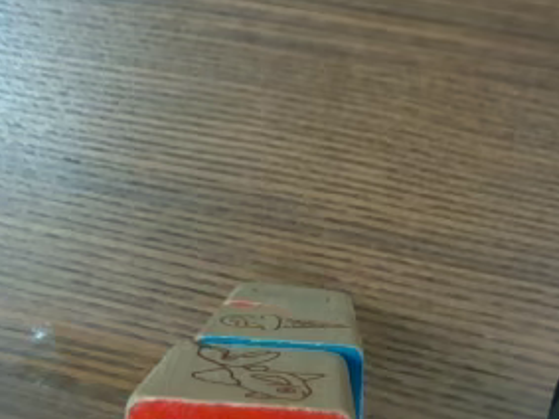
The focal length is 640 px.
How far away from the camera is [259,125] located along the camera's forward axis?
0.17 m

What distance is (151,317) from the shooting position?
6.96 inches

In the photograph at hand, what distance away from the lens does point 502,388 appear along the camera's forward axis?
0.561ft

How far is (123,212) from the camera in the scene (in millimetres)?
176

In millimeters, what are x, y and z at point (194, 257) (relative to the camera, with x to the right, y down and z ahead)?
(-23, 13, 175)

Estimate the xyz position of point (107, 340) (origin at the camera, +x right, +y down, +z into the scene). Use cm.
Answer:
(-4.8, 3.6, 17.8)

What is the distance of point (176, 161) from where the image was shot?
175mm

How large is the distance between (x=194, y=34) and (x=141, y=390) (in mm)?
113

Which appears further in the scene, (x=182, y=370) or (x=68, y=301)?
(x=68, y=301)

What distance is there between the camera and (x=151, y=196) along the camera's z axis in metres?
0.17

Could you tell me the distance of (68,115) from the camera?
0.578ft

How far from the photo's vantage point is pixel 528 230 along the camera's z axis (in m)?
0.17

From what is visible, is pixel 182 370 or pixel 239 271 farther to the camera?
pixel 239 271

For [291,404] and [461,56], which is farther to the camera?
[461,56]

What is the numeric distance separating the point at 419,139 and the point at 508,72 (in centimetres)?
2.9

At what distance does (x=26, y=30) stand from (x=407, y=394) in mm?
144

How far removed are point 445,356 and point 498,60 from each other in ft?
0.26

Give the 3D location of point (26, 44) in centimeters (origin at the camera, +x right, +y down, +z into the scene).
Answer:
(-7.2, -4.7, 17.6)

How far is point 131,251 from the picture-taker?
0.18 metres

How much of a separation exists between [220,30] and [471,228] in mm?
85

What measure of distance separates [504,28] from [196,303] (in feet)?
0.36
